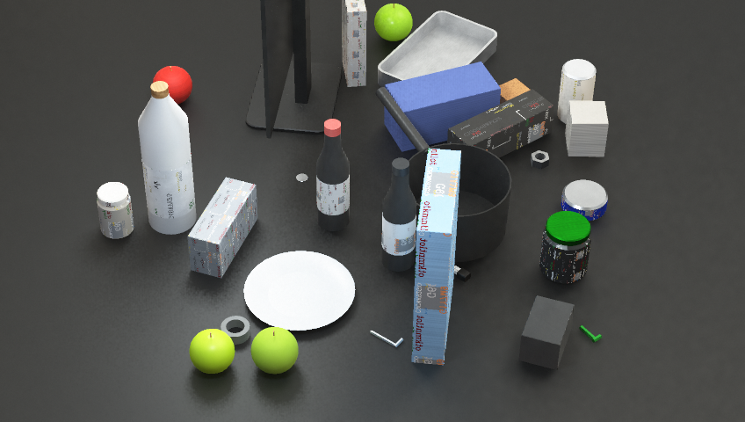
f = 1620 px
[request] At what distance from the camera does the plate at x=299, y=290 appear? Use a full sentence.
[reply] The plate at x=299, y=290 sits 9.4 feet from the camera.
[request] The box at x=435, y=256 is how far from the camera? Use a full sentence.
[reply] From the viewpoint of this photo, the box at x=435, y=256 is 8.5 feet away.
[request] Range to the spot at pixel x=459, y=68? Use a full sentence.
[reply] Along the camera's viewing axis, the spot at pixel x=459, y=68 is 10.5 feet out.
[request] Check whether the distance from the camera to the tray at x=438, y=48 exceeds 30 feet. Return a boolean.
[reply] false
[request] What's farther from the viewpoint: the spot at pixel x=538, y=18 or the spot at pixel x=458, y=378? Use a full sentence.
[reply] Of the two, the spot at pixel x=538, y=18 and the spot at pixel x=458, y=378, the farther is the spot at pixel x=538, y=18.
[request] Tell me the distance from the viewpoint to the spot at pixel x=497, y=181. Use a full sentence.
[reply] The spot at pixel x=497, y=181 has a depth from the camera of 9.8 feet.
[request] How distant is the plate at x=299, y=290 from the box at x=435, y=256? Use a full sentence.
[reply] The 3D distance between the box at x=435, y=256 and the plate at x=299, y=290 comes to 1.2 feet.
